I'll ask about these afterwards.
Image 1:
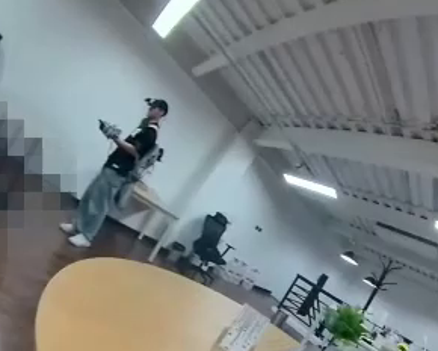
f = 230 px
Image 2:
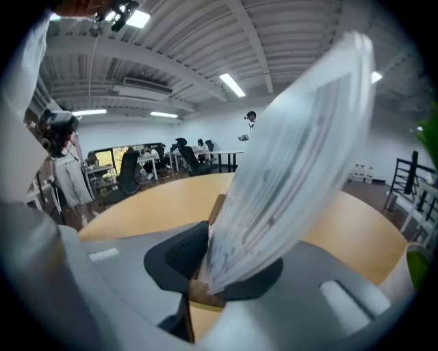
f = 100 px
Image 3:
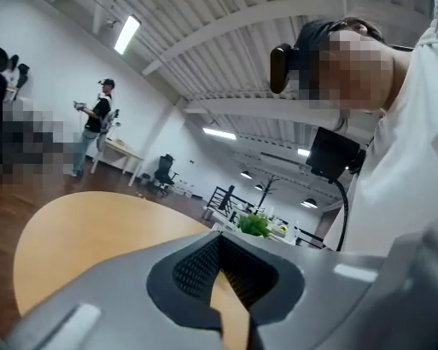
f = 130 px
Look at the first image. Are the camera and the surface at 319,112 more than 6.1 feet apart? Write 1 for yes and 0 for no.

1

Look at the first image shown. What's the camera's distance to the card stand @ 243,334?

Roughly 1.8 feet.

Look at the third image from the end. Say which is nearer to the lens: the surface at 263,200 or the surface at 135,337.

The surface at 135,337.

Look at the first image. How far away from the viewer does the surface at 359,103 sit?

Roughly 7.8 feet.

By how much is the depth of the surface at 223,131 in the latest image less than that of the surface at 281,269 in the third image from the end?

6.3 feet.

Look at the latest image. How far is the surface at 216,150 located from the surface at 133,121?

Roughly 11.7 feet.

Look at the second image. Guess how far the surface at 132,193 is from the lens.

Roughly 3.5 feet.

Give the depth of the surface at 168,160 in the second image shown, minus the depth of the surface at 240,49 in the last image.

10.9 feet.

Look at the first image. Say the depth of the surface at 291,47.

Roughly 8.5 feet.

